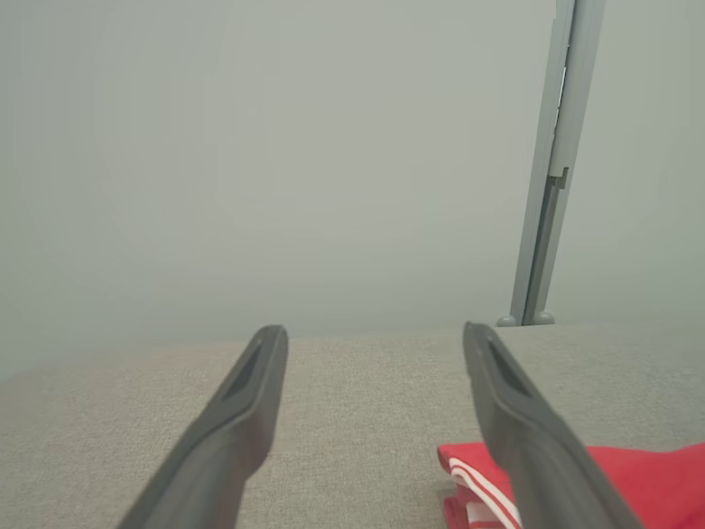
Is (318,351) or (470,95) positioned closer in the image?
(318,351)

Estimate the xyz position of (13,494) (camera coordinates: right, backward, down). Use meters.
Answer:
(-0.218, -0.288, 0.148)

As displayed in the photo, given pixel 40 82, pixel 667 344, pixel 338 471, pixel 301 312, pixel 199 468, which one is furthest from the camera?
pixel 301 312

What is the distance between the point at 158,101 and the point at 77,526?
0.499 metres

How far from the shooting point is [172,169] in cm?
62.8

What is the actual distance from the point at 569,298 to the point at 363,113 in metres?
0.492

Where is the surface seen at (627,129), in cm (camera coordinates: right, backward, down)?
(43.4, -67.3, -21.3)

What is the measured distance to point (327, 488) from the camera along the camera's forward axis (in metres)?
0.274

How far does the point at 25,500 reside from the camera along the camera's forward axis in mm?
282

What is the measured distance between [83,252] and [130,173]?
13.9 centimetres

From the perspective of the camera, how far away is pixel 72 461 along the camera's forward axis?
1.026 ft

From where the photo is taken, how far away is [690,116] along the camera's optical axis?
66.7 cm

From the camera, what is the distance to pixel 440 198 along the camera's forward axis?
0.683m

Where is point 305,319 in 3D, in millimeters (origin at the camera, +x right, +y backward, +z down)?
(-75, -736, 91)

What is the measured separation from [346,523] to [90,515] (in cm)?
15.3

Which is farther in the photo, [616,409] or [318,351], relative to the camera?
[318,351]

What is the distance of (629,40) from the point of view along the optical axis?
62.3 cm

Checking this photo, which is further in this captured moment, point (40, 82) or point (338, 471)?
point (40, 82)

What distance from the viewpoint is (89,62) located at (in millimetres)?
562

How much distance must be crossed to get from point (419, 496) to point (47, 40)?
0.638 meters

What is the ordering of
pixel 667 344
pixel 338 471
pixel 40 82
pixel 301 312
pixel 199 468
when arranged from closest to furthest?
pixel 199 468
pixel 338 471
pixel 667 344
pixel 40 82
pixel 301 312

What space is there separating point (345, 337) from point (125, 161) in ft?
1.290

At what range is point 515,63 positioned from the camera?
61.0cm
